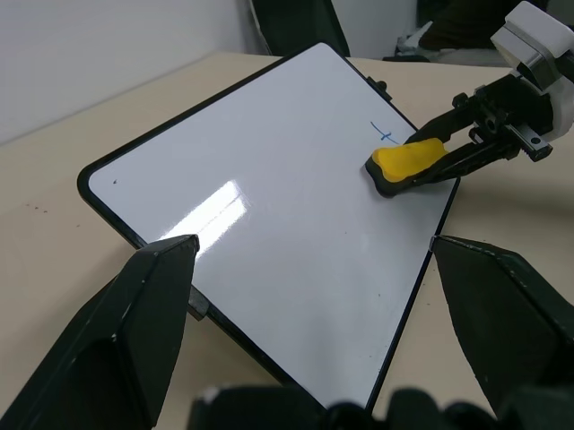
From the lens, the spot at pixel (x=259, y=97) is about 10.9 inches away.
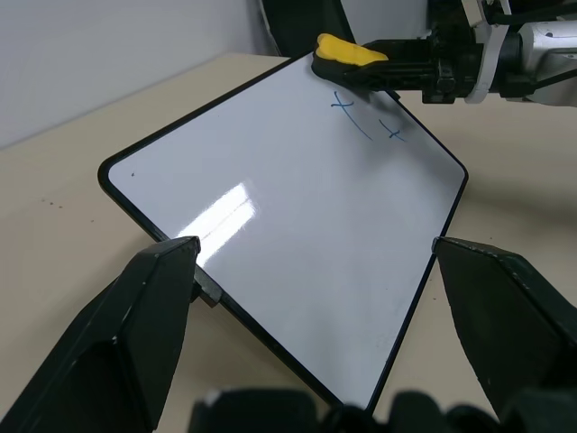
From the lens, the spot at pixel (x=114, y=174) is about 7.7 inches away.
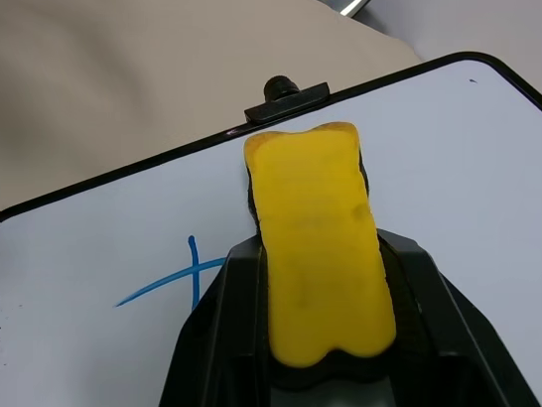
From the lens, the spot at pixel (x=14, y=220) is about 5.3 inches away.
